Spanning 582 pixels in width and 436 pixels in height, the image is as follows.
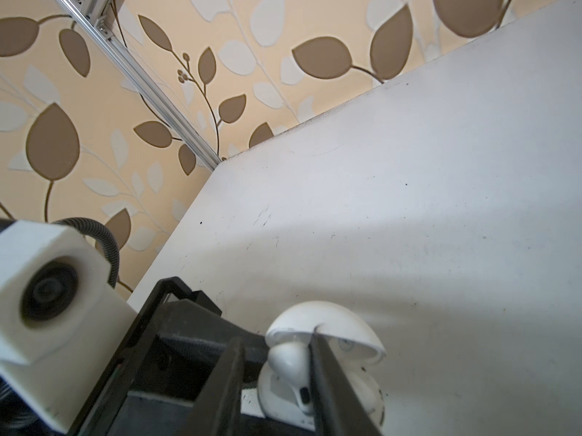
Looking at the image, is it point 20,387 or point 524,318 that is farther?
point 524,318

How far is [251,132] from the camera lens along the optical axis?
64.6 cm

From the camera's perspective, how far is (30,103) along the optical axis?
44.4cm

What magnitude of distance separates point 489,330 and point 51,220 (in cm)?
66.2

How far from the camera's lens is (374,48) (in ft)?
1.432

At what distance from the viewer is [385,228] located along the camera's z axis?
0.810 ft

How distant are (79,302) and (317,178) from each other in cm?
31.8

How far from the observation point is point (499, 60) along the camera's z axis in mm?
311

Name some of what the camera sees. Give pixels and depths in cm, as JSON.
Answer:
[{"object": "open white charging case", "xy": [327, 320], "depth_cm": 9.9}, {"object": "white earbud", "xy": [287, 371], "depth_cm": 9.0}]

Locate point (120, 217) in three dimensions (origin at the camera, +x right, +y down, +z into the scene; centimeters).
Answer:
(-39.9, 0.0, 54.9)

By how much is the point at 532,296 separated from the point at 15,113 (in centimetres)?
75.3

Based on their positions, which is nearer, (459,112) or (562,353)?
(562,353)

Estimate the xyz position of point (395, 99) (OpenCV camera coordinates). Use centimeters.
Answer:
(16.1, -17.2, 38.5)

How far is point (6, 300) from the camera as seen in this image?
0.062 metres

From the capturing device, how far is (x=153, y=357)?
118 mm

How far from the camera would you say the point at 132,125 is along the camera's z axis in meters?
0.593

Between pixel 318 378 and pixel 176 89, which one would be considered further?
pixel 176 89

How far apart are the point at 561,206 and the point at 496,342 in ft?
0.339
